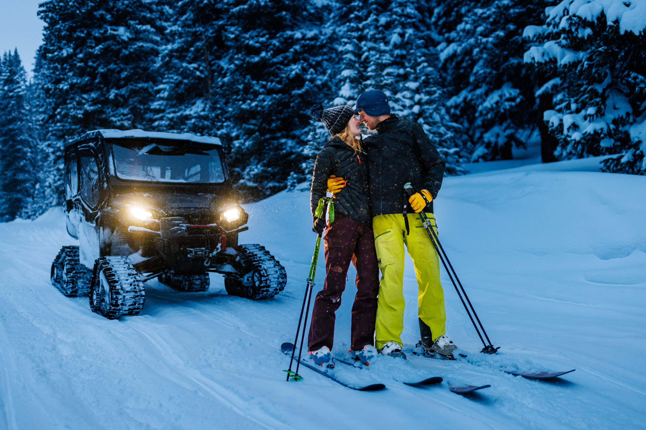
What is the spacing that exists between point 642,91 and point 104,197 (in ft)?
36.9

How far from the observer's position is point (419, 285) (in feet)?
10.9

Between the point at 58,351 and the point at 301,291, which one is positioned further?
the point at 301,291

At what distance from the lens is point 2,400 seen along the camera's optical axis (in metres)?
2.44

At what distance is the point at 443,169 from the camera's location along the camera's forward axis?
3262 millimetres

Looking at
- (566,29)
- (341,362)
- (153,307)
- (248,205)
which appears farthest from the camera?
(248,205)

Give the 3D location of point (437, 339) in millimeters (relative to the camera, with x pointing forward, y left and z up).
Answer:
(3197, -884, -967)

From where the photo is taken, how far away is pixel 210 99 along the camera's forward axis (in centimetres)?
1691

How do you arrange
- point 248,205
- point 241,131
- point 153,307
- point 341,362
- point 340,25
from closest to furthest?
point 341,362, point 153,307, point 248,205, point 241,131, point 340,25

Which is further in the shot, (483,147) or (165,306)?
(483,147)

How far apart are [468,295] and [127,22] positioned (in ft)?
63.6

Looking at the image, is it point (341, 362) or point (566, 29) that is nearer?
point (341, 362)

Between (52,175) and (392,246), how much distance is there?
32.0 metres

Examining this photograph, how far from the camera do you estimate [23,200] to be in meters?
38.7

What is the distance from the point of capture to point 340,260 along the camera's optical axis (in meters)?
3.16

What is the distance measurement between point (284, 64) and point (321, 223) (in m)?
13.8

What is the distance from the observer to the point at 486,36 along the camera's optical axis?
1806 cm

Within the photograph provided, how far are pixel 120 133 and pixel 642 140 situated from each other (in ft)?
32.8

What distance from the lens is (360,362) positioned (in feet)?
9.96

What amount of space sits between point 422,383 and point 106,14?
20.6 meters

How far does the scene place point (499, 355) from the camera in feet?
9.98

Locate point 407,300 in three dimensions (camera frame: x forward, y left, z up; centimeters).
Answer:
(508, -104, -105)

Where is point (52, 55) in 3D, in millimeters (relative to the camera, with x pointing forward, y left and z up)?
(18359, 12007, 7101)
